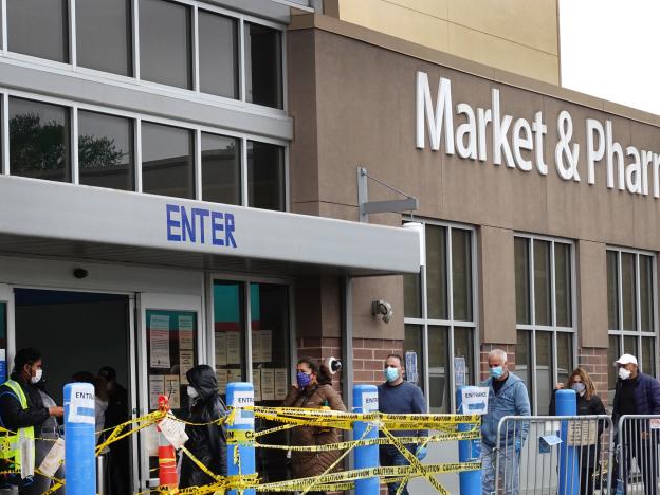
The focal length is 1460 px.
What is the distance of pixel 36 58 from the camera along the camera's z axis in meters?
13.9

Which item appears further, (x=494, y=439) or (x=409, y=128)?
(x=409, y=128)

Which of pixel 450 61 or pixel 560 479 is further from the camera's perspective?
pixel 450 61

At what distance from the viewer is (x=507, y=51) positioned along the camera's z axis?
20.9 metres

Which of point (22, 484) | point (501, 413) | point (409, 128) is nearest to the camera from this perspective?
point (22, 484)

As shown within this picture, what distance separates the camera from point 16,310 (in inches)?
747

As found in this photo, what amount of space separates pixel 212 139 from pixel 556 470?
5138mm

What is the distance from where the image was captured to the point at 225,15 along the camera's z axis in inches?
636

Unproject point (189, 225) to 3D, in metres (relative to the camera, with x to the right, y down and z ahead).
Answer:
(-1.30, -0.20, 13.57)

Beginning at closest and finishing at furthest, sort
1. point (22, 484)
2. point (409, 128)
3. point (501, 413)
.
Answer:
point (22, 484), point (501, 413), point (409, 128)

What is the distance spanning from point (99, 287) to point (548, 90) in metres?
8.62

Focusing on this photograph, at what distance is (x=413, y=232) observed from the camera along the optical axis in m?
16.4

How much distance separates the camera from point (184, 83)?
15650 mm

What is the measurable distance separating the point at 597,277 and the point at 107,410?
853 cm

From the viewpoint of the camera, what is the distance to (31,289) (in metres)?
14.0

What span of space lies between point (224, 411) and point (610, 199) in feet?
33.9

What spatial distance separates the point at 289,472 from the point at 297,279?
2191 millimetres

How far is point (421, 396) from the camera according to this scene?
15.6m

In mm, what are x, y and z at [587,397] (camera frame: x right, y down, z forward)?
(3096, 1800, 17453)

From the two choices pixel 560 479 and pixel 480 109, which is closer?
pixel 560 479

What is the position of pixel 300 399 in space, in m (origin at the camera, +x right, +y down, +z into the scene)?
(-0.29, 1.54, 14.79)

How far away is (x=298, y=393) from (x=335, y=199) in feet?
9.02

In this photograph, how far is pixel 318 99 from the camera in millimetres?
16525
